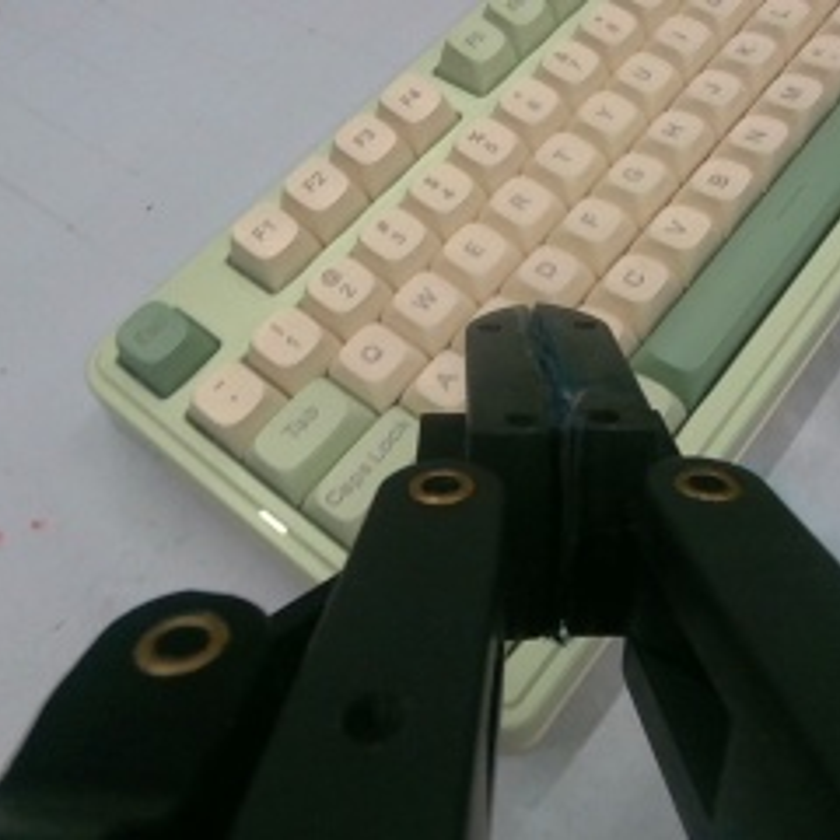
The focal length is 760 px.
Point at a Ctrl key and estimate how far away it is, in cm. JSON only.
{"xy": [166, 344], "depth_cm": 18.0}
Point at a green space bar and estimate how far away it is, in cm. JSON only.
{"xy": [687, 351], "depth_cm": 17.0}
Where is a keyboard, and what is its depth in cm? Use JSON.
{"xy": [645, 162], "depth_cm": 19.7}
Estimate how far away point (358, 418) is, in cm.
17.3
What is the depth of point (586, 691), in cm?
16.6
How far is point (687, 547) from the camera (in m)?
0.07
